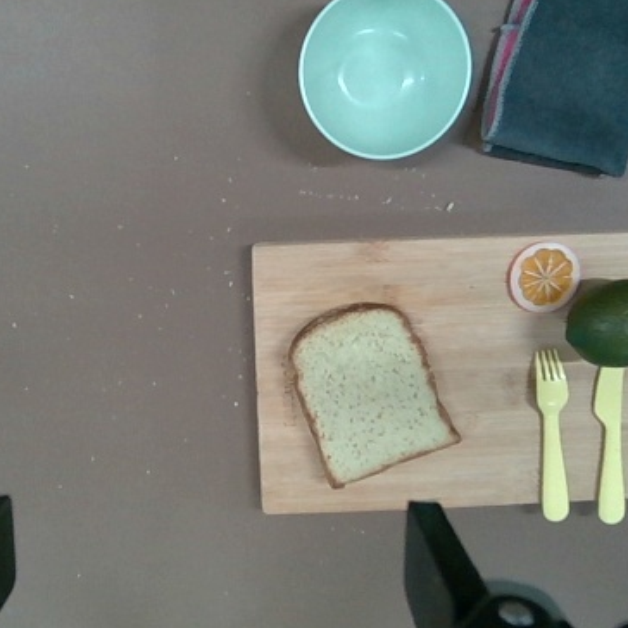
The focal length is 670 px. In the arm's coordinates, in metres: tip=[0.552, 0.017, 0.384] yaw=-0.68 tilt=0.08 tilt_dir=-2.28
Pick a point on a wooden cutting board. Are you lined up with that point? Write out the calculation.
Wooden cutting board: pixel (449, 283)
Spot straight below the gripper: (242, 253)
Error right in the image ≈ 0.166 m
Error up in the image ≈ -0.025 m
Image right, in the arm's axes = (cos(yaw), sin(yaw)) = (cos(-0.68), sin(-0.68)) = (0.778, -0.629)
Image up, in the arm's axes = (-sin(yaw), cos(yaw)) = (0.629, 0.778)
Move = error right × image right + error up × image up = 0.166 × (0.778, -0.629) + (-0.025) × (0.629, 0.778) = (0.113, -0.124) m
Goal = tip + move = (0.552, 0.017) + (0.113, -0.124) = (0.665, -0.107) m
Distance to move = √(0.113² + (-0.124)²) = 0.168 m
Lined up (within 0.02 m)? 0.168 ≥ 0.02, so no
